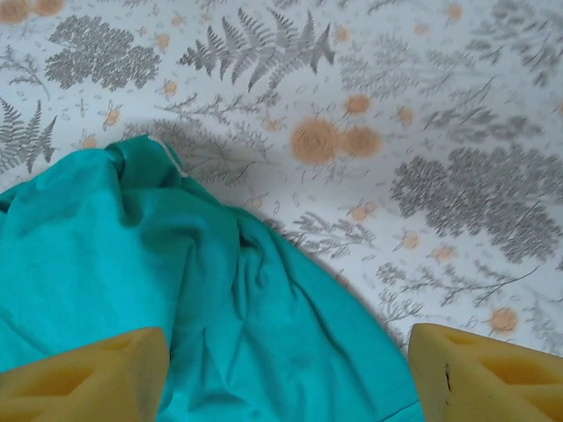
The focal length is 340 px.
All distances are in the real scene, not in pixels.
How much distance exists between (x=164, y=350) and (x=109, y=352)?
2.1 cm

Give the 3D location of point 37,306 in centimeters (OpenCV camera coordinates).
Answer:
(-13.4, 5.2, 18.5)

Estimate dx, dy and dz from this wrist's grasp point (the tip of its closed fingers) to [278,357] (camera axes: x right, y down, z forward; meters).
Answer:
(-0.005, 0.073, 0.159)

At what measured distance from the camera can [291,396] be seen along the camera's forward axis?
0.245m

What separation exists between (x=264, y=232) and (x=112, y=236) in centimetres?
12.5

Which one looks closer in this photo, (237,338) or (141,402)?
(141,402)

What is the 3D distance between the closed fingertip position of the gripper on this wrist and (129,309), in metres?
0.117

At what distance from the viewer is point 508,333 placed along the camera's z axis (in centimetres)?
26.5

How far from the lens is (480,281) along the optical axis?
276 millimetres

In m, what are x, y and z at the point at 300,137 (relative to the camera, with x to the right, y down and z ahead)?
(0.015, -0.067, 0.317)

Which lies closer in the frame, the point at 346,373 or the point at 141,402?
the point at 141,402

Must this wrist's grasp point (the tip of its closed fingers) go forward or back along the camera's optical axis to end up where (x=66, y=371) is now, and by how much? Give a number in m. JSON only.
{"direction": "back", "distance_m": 0.022}

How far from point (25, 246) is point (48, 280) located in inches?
0.93

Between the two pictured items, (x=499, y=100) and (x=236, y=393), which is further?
(x=499, y=100)

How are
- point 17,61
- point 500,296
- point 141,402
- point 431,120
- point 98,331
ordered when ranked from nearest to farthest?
point 141,402 < point 98,331 < point 500,296 < point 431,120 < point 17,61

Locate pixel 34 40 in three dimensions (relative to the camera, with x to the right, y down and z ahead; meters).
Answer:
(-0.264, -0.180, 0.360)

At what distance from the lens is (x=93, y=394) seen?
61 millimetres

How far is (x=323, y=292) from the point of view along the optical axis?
26.4 cm

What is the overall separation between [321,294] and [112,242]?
0.154 metres

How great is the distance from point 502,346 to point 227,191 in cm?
25.6

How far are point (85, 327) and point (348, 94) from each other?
0.921 ft

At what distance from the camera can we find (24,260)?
0.615 feet

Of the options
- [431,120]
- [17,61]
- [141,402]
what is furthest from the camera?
[17,61]

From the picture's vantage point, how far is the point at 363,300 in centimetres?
27.7

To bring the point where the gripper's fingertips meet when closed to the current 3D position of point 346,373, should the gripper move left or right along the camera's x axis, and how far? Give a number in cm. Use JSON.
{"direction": "right", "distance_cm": 4.4}

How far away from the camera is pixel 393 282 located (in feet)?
0.915

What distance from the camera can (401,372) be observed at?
251mm
